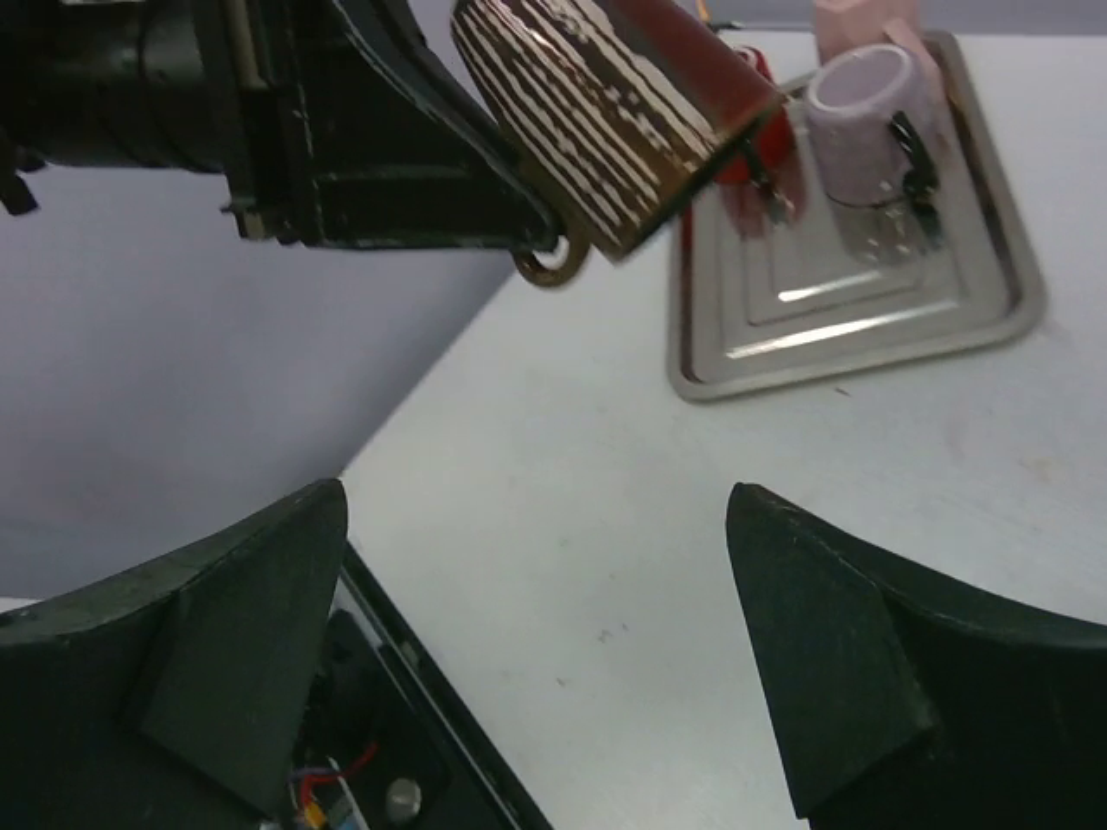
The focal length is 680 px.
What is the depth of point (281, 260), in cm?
64.0
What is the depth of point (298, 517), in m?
0.12
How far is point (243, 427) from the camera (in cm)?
68.7
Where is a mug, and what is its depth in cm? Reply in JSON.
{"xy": [625, 104], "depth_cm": 17.8}
